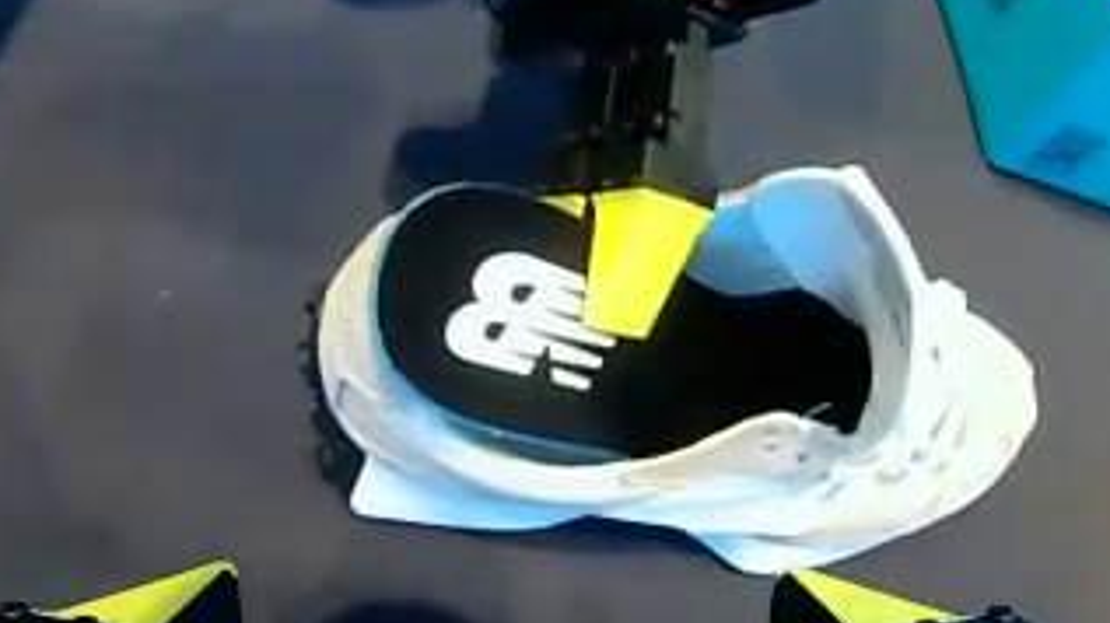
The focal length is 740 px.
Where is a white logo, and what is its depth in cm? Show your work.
Pixel: (519, 323)
Opposite edges: (473, 301), (606, 345)
Size in the image = √((606 − 473)² + (345 − 301)²) = 140 px
Actual size ≈ 3.7 cm
Depth = focal length × actual size / size in the image = 740 × 3.7 / 140 = 19.6 cm
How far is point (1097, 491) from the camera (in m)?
0.297
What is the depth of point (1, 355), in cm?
26.8
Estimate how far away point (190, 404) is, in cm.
27.2
